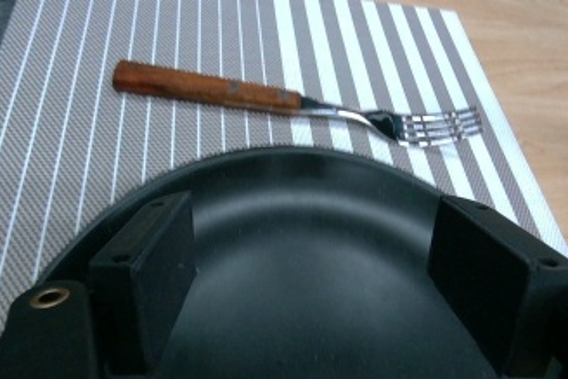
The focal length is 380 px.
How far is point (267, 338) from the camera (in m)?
0.148
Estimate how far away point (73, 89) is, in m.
0.192
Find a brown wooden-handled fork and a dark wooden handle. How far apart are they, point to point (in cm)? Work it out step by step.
Brown wooden-handled fork: at (418, 130), depth ≈ 22.4 cm
Dark wooden handle: at (148, 80), depth ≈ 19.2 cm
Difference in the image plane ≈ 15.2 cm
Depth difference = 22.4 - 19.2 = 3.2 cm
Straight-line distance = √(difference in the image plane² + depth difference²) = √(15.2² + 3.2²) = 15.5 cm
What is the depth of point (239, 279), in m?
0.156
